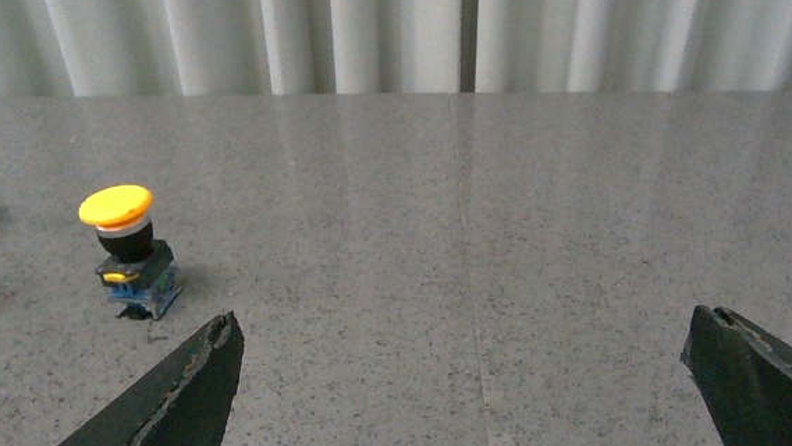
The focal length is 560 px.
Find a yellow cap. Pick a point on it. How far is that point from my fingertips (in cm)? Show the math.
Where the fingertips would meet: pixel (447, 327), depth ≈ 10.0 cm
Yellow cap: pixel (117, 206), depth ≈ 30.8 cm
Forward = object depth − fingertip depth = 30.8 − 10.0 = 20.8 cm
Right of the fingertips ≈ -16.8 cm
Down from the fingertips ≈ -2.0 cm
Distance = √(forward² + right² + down²) = √(20.8² + (-16.8)² + (-2.0)²) = 26.8 cm
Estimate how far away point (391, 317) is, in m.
0.340
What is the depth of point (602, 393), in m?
0.286
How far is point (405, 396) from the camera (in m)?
0.287
